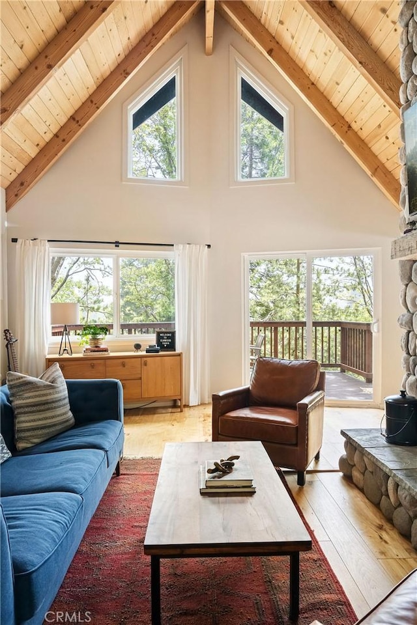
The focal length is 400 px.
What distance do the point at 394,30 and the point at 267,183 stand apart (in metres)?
2.15

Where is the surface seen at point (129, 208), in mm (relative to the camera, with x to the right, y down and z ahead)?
(-994, -1305, 5016)

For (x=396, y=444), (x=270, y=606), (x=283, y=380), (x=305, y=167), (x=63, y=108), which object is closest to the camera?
(x=270, y=606)

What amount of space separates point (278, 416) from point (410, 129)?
222 cm

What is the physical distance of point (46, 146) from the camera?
4.50 meters

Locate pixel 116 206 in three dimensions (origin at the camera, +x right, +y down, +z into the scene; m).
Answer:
(-1.14, -1.33, 4.98)

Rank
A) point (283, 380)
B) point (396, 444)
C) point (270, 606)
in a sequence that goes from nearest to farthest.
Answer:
point (270, 606)
point (396, 444)
point (283, 380)

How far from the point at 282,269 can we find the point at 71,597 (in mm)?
4237

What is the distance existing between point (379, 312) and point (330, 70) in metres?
2.76

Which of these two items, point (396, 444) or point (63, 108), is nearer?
point (396, 444)

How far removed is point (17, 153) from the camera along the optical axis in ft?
13.8

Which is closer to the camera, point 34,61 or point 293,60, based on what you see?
point 34,61

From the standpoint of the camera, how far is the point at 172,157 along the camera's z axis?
5.30 metres

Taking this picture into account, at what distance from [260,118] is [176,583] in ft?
17.2

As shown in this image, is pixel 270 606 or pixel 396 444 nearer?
pixel 270 606

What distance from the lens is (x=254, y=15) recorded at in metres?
4.49

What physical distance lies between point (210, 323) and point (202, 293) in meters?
0.42

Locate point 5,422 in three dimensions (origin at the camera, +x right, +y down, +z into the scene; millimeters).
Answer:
(-1204, 652, 2371)

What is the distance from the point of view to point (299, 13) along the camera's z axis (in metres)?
3.90

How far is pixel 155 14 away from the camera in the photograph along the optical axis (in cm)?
430

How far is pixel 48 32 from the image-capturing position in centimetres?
332

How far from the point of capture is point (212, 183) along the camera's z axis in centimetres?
524

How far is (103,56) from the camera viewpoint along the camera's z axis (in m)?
4.15
